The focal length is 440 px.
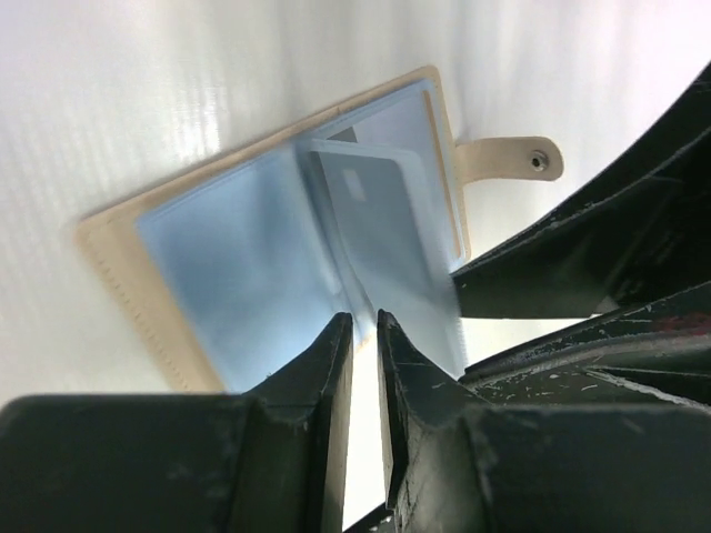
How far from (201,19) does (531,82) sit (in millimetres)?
184

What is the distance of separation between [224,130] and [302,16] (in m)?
0.050

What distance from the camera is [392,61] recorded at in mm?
181

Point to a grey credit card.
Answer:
(383,222)

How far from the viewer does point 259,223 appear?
6.13 inches

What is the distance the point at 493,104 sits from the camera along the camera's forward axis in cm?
22.7

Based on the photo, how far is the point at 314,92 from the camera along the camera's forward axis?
6.41 inches

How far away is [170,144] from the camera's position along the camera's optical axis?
0.447 feet

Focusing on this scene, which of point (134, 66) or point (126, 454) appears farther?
point (134, 66)

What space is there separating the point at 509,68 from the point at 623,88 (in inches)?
5.56

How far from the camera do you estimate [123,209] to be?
5.19 inches

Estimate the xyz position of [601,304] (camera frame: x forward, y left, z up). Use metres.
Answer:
(0.154, -0.086, -0.013)

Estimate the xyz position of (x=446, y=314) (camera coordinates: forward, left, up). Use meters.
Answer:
(0.147, -0.029, -0.016)

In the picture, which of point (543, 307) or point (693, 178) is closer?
point (693, 178)

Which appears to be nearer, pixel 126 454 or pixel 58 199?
pixel 126 454

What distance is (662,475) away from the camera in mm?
30

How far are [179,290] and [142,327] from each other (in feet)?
0.054

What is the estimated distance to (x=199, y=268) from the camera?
0.146m
